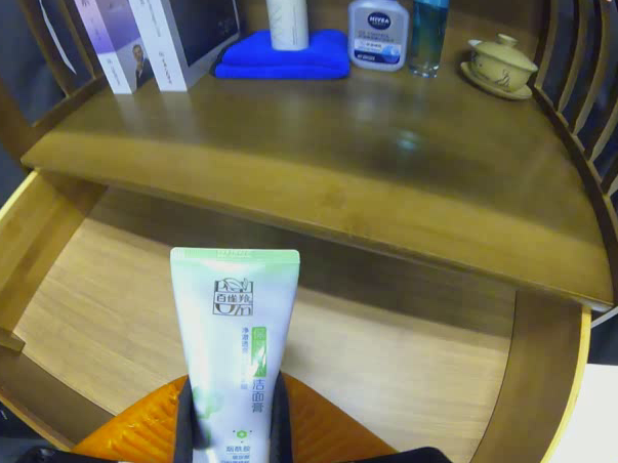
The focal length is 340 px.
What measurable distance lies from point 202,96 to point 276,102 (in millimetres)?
73

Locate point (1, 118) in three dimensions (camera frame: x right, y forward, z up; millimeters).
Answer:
(-275, 195, 131)

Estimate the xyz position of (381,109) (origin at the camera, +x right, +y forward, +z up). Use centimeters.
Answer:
(6.6, 26.7, 11.9)

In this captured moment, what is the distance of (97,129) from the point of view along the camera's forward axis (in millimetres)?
254

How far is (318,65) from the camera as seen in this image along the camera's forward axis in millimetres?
291

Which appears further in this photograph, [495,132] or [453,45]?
[453,45]

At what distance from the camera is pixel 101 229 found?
335 millimetres

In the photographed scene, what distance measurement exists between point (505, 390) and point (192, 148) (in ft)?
1.147

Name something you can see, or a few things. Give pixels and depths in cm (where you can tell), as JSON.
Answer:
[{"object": "open drawer", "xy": [110, 314], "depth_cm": 27.8}, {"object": "lidded cup", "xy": [501, 66]}, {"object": "tube", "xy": [234, 356], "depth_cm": 10.8}, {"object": "countertop", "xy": [315, 152], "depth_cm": 22.7}]

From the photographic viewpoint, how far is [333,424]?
89 millimetres

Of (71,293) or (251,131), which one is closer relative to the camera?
(251,131)

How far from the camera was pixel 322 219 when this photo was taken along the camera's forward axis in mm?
188

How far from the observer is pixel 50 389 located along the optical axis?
0.643 feet

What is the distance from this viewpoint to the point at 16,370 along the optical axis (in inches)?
7.39

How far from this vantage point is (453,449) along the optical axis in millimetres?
207

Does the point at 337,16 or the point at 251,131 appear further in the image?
the point at 337,16

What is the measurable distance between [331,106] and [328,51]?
103mm

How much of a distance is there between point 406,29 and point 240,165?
0.244 meters
